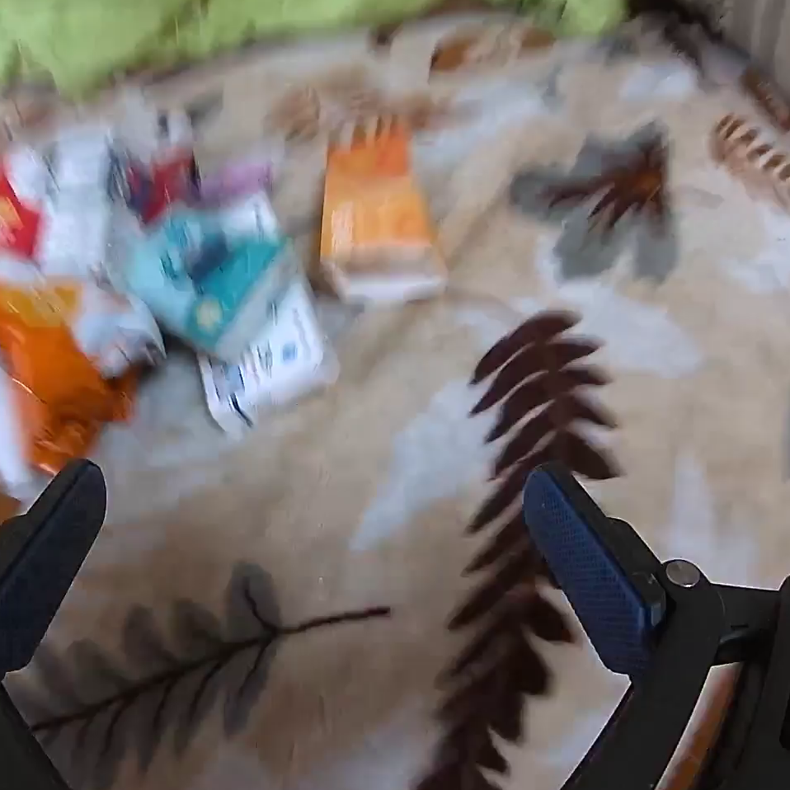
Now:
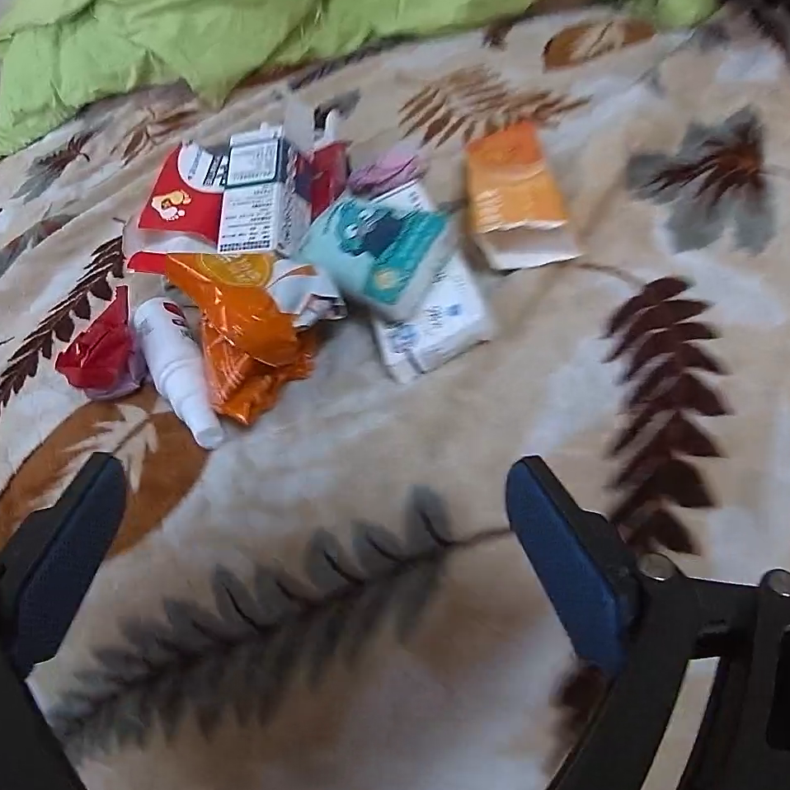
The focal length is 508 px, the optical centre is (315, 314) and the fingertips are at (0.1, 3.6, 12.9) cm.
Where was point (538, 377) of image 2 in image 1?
[387, 434]
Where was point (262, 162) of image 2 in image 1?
[93, 174]
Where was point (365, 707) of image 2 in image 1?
out of view
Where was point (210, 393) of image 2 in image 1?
[21, 440]
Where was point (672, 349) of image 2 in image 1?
[552, 398]
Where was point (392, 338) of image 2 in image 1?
[219, 382]
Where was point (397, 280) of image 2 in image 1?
[222, 316]
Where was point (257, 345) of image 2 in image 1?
[56, 393]
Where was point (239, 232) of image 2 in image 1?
[62, 253]
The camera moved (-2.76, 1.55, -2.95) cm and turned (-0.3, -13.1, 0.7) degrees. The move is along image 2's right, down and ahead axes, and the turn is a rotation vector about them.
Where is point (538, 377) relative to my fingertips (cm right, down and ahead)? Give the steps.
In image 1: (387, 434)
Lens distortion: large, but it has little effect on this depth
Without the rotation = (387, 434) rotated by (0.3, 13.1, -0.7) degrees = (513, 437)
Disparity in y = 437 - 377 = 60 px
Pixels from centre = 437 - 314 = 123 px
Depth = (focal length * move down - pixels from centre * move ahead) / disparity = (508 * 1.55 - 123 * (-2.95)) / 60 = (787.4 - (-362.85)) / 60 = 1150.25 / 60 = 19.2 cm
Right of the camera ~ 9.1 cm
Down from the camera ~ 2.6 cm
From the fingertips = (right, down, depth) - fingertips = (9.1, 2.6, 19.2) - (0.1, 3.6, 12.9) = (9.0, -1.0, 6.3) cm
Would closing now pinch that exact spot? no
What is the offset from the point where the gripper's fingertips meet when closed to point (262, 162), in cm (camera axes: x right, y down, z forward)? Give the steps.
In image 1: (93, 174)
Lens distortion: too large to triangulate
Depth by eye ~ 27.0 cm
Right of the camera ~ -2.9 cm
Down from the camera ~ -8.4 cm
From the fingertips = (right, down, depth) - fingertips = (-2.9, -8.4, 27.0) - (0.1, 3.6, 12.9) = (-3.0, -12.0, 14.1) cm
Would closing now pinch that exact spot? no
